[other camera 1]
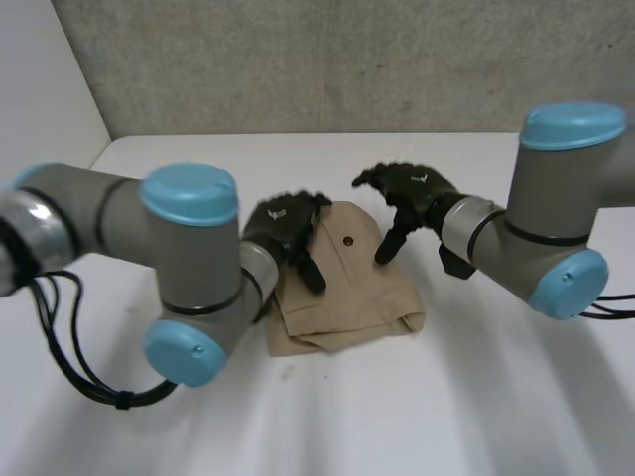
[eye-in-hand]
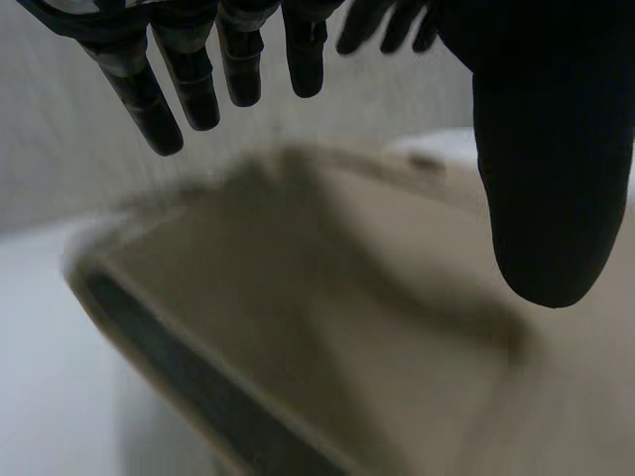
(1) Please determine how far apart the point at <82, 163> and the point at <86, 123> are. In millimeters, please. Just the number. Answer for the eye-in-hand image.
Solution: 56
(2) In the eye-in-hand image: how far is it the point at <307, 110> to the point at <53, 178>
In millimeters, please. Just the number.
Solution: 413
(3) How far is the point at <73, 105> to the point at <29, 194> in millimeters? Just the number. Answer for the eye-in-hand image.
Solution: 135
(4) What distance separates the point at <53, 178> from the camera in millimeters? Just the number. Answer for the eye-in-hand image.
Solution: 540
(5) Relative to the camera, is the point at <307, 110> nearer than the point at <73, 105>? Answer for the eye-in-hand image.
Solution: No
